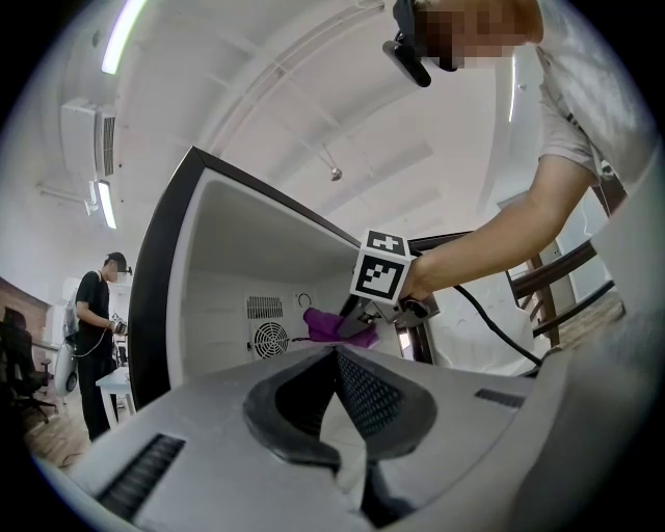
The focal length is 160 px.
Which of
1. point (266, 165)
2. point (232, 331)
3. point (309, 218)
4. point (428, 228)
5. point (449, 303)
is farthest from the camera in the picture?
point (428, 228)

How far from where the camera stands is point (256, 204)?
0.157 m

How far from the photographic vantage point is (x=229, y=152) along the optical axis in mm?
1848

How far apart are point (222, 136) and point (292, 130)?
1034mm

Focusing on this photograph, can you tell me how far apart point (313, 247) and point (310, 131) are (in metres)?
2.655

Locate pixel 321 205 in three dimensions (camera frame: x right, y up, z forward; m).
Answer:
(-0.271, 1.357, 3.385)

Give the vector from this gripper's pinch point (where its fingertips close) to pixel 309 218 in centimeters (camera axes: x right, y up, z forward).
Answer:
(-4.3, 12.1, 10.8)

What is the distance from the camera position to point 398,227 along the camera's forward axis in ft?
13.959

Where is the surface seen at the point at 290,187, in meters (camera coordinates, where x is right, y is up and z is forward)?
(-0.846, 1.529, 2.828)

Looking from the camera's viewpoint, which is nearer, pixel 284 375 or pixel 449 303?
pixel 284 375

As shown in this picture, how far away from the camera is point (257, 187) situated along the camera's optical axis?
154 mm

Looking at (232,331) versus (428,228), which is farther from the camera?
(428,228)

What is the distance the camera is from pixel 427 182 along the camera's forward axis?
298.1 cm

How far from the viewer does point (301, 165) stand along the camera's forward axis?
2465mm

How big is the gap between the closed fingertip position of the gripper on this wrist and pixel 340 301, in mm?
321

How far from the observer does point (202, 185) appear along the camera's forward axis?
0.332ft

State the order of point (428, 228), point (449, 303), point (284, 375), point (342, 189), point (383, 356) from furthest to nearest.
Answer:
point (428, 228) → point (342, 189) → point (449, 303) → point (383, 356) → point (284, 375)

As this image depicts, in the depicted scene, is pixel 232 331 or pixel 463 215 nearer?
pixel 232 331

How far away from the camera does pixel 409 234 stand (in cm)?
445.5

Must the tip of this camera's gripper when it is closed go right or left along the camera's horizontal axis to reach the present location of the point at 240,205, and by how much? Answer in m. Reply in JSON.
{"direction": "left", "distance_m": 0.110}

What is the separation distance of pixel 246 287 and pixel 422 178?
3874mm

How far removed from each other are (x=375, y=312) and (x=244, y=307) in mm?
255

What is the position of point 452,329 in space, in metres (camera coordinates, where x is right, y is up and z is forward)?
(0.294, -0.160, 0.317)

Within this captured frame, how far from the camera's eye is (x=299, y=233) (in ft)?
0.742

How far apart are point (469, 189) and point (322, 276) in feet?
14.886

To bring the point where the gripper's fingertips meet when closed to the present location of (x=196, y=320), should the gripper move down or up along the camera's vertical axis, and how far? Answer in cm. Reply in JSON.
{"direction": "down", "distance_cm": 4.0}

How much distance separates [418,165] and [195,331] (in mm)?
3795
